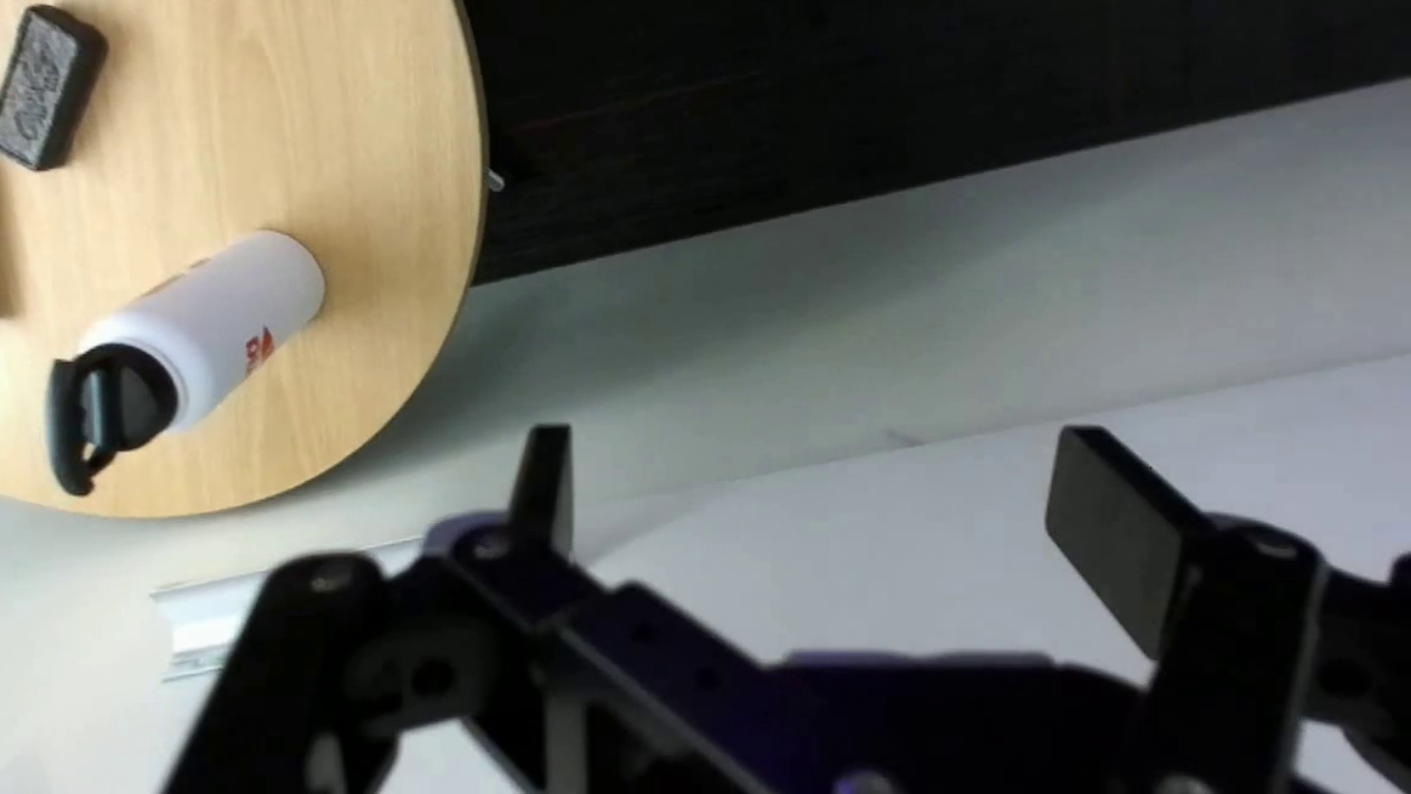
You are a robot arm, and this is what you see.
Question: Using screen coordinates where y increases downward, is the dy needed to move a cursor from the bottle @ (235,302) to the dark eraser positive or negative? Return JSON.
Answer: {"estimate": "negative"}

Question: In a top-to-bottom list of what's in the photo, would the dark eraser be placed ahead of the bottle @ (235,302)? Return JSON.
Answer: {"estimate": "yes"}

